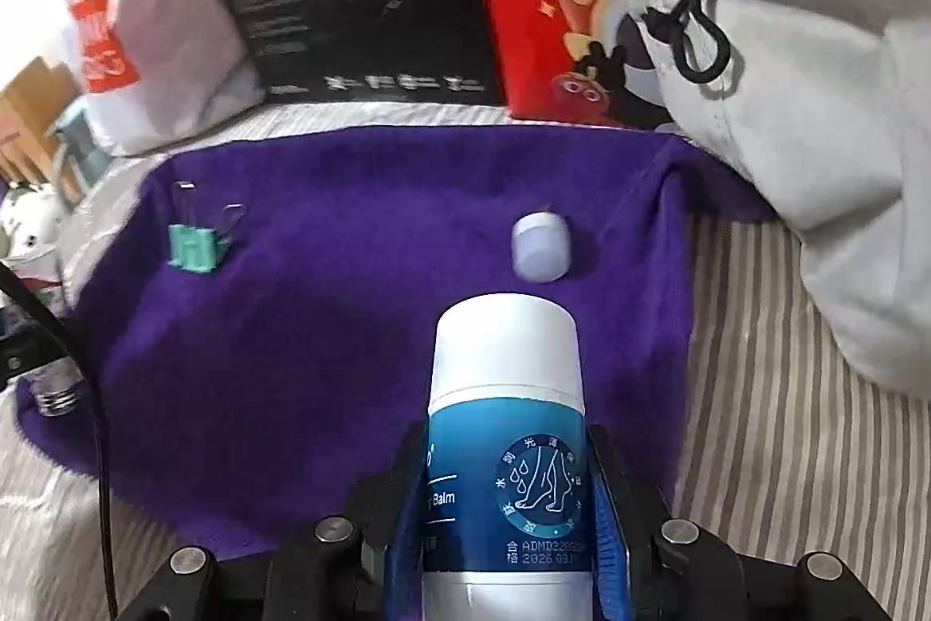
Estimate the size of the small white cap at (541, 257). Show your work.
True size ≈ 3.0 cm
Opposite edges: (541, 212), (541, 284)
Apparent size = 284 − 212 = 72 px
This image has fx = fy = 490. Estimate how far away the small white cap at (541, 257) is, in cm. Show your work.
Depth = focal length × true size ÷ apparent size = 490 × 3.0 ÷ 72 = 20.4 cm
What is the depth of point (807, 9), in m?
0.111
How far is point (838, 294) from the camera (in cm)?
16.1
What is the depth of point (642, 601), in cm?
6.2
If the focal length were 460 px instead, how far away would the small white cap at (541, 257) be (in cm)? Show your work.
Depth = focal length × true size ÷ apparent size = 460 × 3.0 ÷ 72 = 19.2 cm
